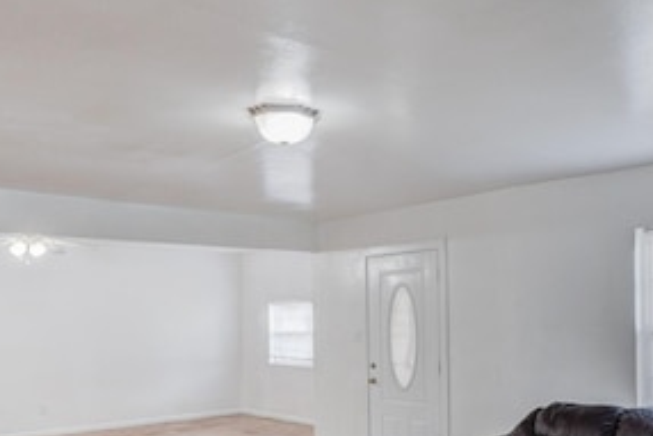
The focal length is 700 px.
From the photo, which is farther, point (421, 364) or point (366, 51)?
point (421, 364)

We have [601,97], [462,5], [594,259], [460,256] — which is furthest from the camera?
[460,256]

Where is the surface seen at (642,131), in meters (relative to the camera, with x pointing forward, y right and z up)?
(3.62, 1.64, 0.44)

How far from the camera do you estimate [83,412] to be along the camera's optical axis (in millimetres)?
8581

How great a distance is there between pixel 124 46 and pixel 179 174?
2213mm

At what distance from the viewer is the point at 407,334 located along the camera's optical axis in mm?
6038

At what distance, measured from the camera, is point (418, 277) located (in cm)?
597

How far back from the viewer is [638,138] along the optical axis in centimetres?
376

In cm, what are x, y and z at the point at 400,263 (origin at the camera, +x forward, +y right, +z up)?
(615, 67, -42)

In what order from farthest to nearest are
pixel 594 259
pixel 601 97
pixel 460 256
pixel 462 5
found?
pixel 460 256, pixel 594 259, pixel 601 97, pixel 462 5

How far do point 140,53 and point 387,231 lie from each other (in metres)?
3.92

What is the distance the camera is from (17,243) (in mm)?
7417

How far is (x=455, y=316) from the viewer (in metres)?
5.58

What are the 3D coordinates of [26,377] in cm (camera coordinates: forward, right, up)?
(818, -350, -190)

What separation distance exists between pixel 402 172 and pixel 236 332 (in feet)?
19.9

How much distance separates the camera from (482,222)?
544 cm

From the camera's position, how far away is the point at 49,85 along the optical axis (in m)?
2.98

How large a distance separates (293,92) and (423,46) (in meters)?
0.69

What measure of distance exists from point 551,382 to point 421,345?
1.35 m

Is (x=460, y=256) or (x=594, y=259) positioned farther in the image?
(x=460, y=256)

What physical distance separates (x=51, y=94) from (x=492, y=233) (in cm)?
337

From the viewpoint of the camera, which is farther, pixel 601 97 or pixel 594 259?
pixel 594 259

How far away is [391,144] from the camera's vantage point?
3.92m
